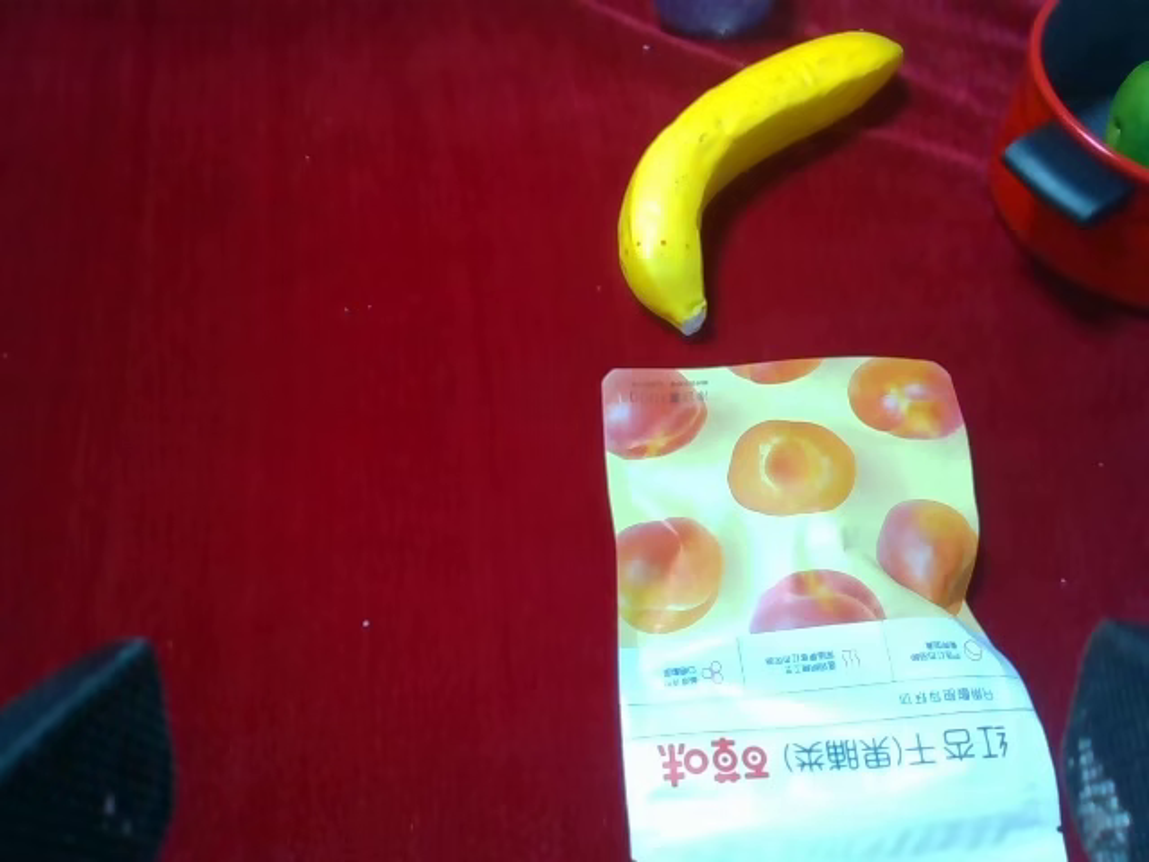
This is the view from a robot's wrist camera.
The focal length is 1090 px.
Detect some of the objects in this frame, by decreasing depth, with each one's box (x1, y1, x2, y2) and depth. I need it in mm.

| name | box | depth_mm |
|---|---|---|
| yellow banana | [618, 31, 903, 336] | 473 |
| red pot | [989, 0, 1149, 305] | 411 |
| dried apricot snack bag | [603, 357, 1066, 862] | 355 |

